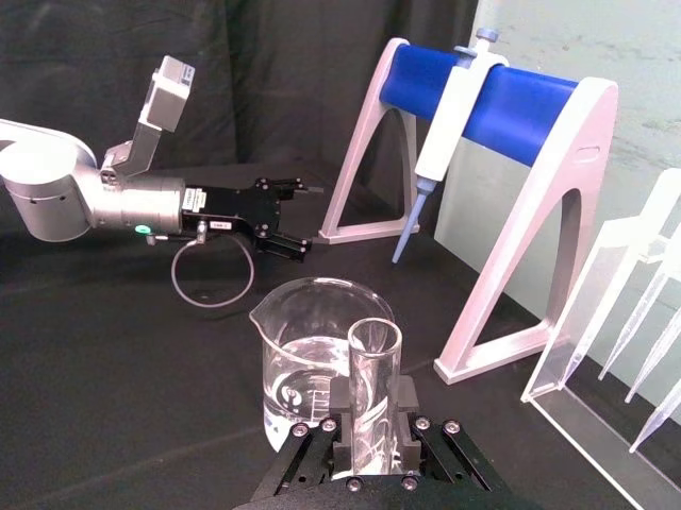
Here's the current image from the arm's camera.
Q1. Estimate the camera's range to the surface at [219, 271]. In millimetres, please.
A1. around 524 mm

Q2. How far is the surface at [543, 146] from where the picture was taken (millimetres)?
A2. around 330 mm

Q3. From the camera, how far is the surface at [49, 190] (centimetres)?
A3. around 36.1 cm

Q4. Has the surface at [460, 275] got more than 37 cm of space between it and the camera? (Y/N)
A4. Y

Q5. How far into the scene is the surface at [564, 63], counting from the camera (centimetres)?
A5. around 71.1 cm

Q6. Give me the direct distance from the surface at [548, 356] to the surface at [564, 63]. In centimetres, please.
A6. around 58.1 cm

